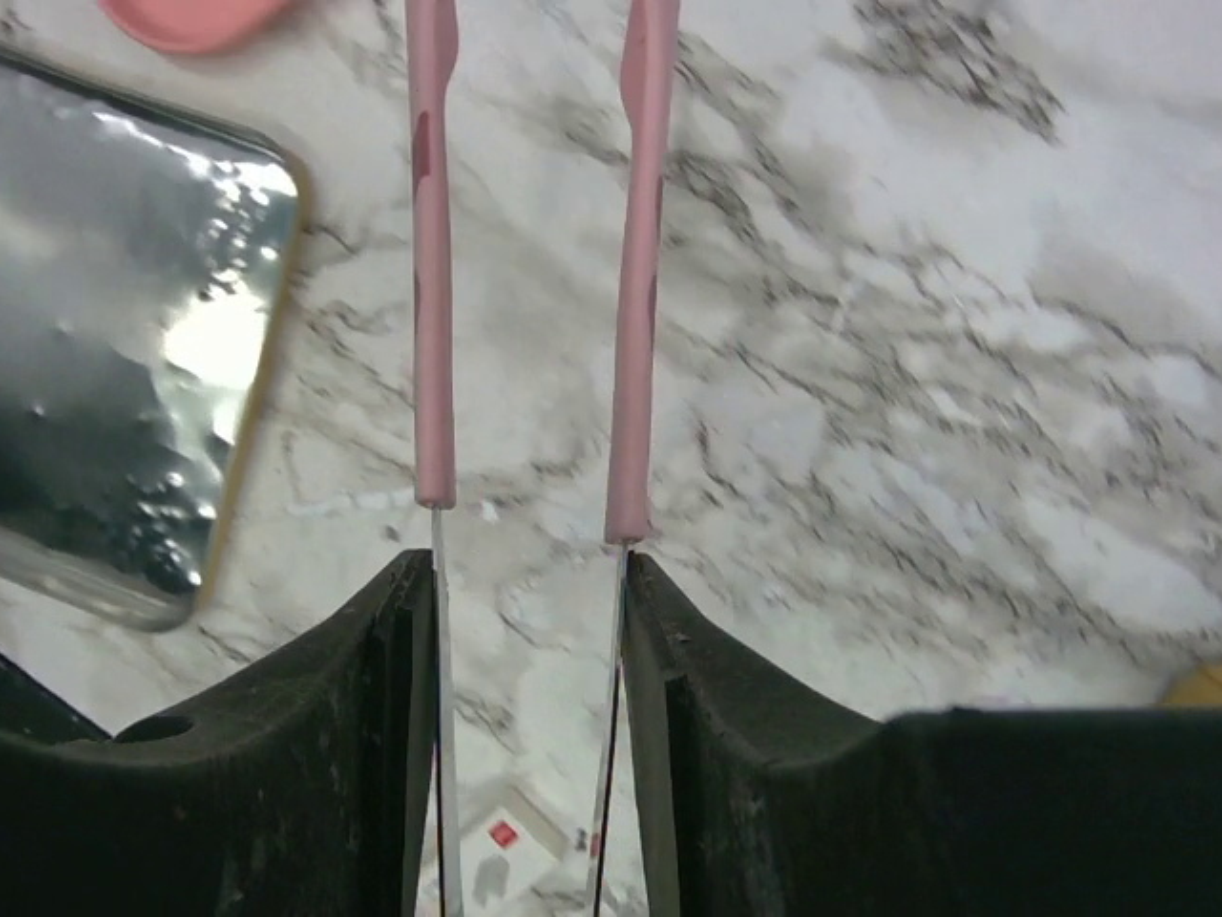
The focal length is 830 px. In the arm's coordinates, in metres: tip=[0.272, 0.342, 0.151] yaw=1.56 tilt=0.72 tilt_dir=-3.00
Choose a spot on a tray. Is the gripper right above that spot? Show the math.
Tray: at (41, 234)
Going straight down, the gripper lands at: (600, 455)
Gap right in the picture: about -0.197 m
Gap up in the picture: about 0.078 m
Picture right, in the arm's axes = (cos(yaw), sin(yaw)) = (cos(1.56), sin(1.56)) = (0.011, 1.000)
Picture up, in the arm's axes = (-sin(yaw), cos(yaw)) = (-1.000, 0.011)
Move = gap right * picture right + gap up * picture up = -0.197 * (0.011, 1.000) + 0.078 * (-1.000, 0.011) = (-0.080, -0.196) m
Target = tip + move = (0.272, 0.342) + (-0.080, -0.196) = (0.192, 0.146) m
Length of the move = sqrt((-0.080)^2 + (-0.196)^2) = 0.212 m
Lined up (within 0.02 m)? 0.212 >= 0.02, so no
